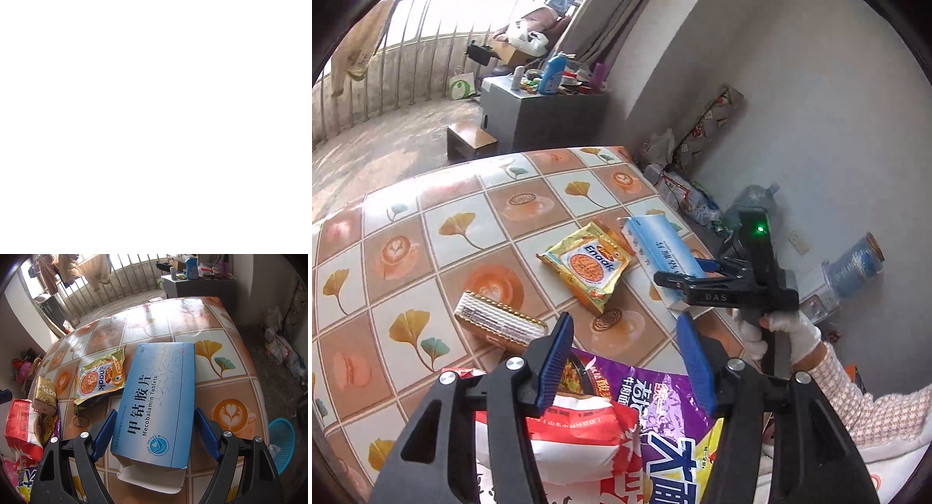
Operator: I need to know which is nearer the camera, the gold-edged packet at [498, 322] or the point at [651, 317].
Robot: The gold-edged packet at [498, 322]
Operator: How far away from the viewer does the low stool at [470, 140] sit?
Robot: 30 in
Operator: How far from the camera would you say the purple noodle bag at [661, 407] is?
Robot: 8 in
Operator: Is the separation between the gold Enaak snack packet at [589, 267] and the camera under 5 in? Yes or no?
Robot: No
